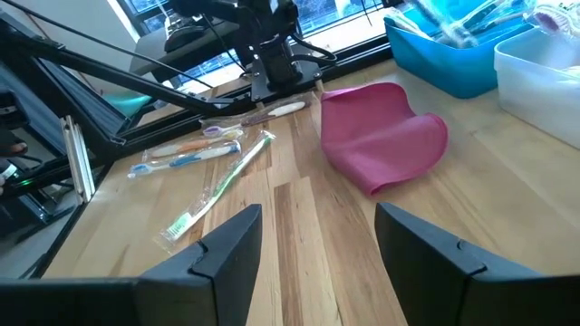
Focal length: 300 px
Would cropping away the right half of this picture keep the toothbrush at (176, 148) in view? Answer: yes
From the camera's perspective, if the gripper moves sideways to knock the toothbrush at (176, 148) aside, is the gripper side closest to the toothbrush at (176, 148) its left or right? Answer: left
